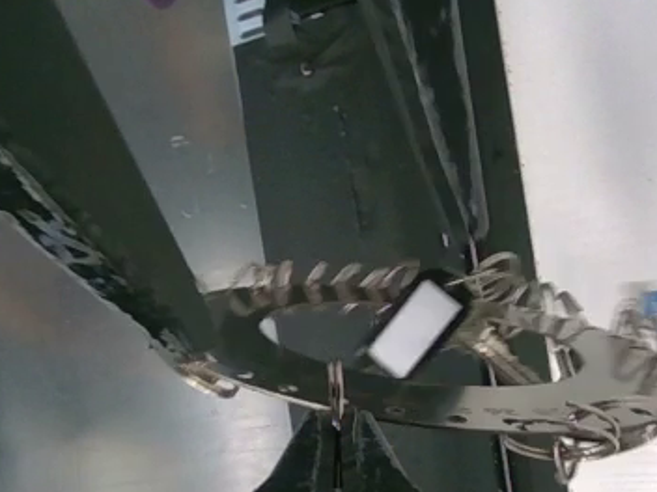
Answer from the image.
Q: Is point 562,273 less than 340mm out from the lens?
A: no
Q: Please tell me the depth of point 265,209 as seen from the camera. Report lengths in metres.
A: Somewhere near 0.507m.
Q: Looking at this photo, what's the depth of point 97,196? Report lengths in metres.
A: 0.123m or so.
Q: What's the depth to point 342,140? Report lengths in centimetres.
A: Maybe 48.3cm.
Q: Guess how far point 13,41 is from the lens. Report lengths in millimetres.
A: The camera is 119mm from point 13,41.
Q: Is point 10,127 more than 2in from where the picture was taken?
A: yes
